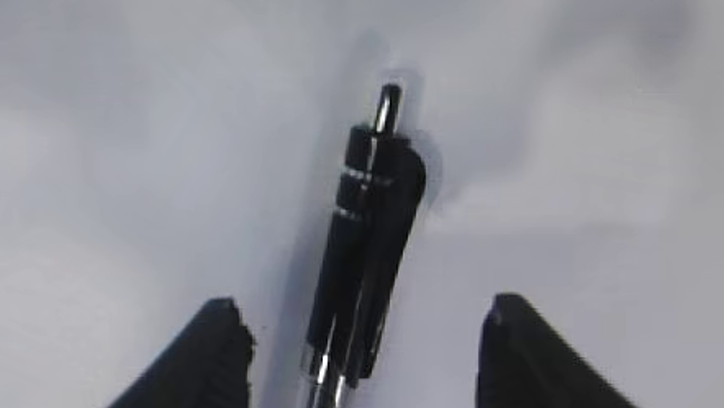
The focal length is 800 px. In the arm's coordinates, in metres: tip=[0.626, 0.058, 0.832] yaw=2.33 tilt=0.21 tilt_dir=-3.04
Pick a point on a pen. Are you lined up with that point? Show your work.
Pen: pixel (351, 331)
Spot straight below the gripper: (334, 240)
Offset right in the image ~ 0.003 m
Offset up in the image ~ -0.018 m
Image right, in the arm's axes = (cos(yaw), sin(yaw)) = (cos(2.33), sin(2.33)) = (-0.688, 0.725)
Image up, in the arm's axes = (-sin(yaw), cos(yaw)) = (-0.725, -0.688)
Move = offset right * image right + offset up * image up = 0.003 * (-0.688, 0.725) + (-0.018) * (-0.725, -0.688) = (0.011, 0.015) m
New position = tip + move = (0.626, 0.058) + (0.011, 0.015) = (0.637, 0.073) m
Distance to move = sqrt(0.011**2 + 0.015**2) = 0.019 m
Lined up (within 0.02 m)? 0.019 < 0.02, so yes
